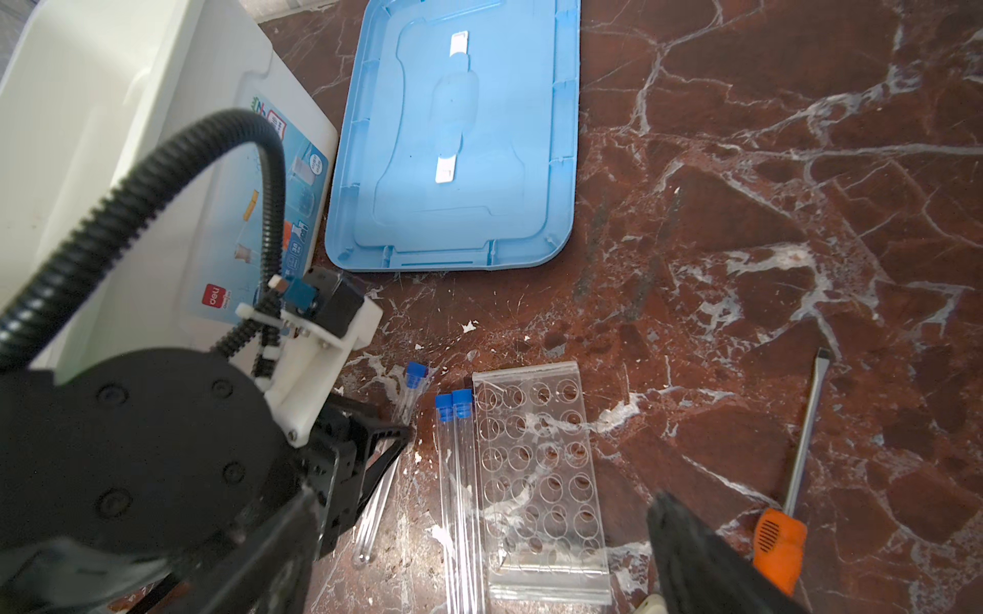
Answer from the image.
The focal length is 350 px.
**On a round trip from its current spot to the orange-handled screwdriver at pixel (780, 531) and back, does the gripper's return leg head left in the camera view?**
yes

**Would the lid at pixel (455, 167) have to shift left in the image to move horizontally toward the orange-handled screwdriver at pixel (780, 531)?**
no

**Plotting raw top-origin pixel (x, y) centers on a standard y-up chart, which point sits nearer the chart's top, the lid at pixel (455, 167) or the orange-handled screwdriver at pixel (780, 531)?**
the orange-handled screwdriver

